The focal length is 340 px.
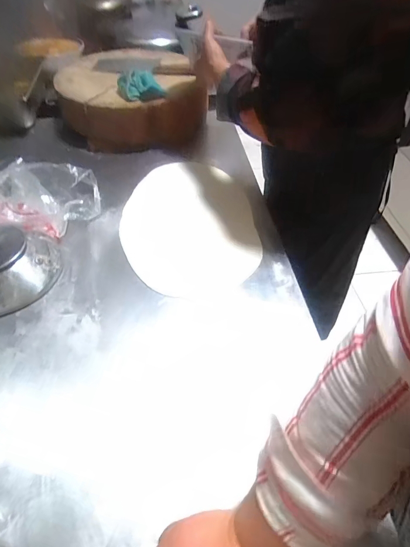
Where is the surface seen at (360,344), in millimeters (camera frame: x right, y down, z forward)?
(104, 47, 226)

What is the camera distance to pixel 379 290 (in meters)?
1.535

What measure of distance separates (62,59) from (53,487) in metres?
1.193

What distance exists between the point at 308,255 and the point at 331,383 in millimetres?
700

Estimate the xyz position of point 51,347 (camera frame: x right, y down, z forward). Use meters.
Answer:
(-0.230, 0.111, 0.506)

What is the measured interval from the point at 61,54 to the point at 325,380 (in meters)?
1.289

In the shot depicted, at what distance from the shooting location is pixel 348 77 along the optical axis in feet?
1.769

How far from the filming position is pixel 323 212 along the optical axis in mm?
804

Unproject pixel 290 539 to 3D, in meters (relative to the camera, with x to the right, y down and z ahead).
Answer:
(0.066, 0.207, 0.263)

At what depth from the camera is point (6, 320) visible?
0.525 metres

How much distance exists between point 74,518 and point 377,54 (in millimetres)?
720

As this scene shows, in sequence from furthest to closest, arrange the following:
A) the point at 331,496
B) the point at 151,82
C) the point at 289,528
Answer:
1. the point at 151,82
2. the point at 289,528
3. the point at 331,496

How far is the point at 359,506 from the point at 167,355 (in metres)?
0.366

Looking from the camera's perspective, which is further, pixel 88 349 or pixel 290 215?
pixel 290 215

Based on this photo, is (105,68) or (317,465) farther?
(105,68)

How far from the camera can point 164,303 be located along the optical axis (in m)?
0.569

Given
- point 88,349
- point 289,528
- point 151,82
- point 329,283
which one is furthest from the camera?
point 329,283

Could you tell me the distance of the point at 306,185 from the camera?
2.527 ft

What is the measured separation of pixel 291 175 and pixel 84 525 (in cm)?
70.4

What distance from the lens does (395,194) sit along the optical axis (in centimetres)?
137.3

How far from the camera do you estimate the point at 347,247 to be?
865 mm

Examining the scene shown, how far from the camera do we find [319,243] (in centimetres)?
87.3
